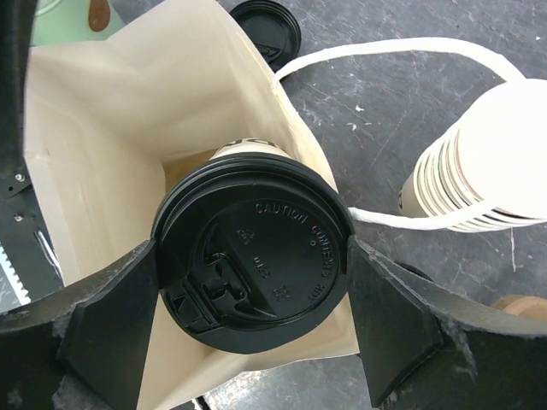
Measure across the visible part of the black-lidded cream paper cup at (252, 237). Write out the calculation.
Actual size ≈ 8.5 cm
Opposite edges: (252, 152), (252, 353)
Size in the image = 353 - 152 = 201 px
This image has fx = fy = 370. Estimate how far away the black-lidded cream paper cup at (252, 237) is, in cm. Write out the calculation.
Depth = focal length * actual size / size in the image = 370 * 8.5 / 201 = 15.6 cm
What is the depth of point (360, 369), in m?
0.407
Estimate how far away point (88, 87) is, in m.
0.250
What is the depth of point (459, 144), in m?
0.232
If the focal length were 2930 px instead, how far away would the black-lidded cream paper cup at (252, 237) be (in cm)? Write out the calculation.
Depth = focal length * actual size / size in the image = 2930 * 8.5 / 201 = 123.9 cm
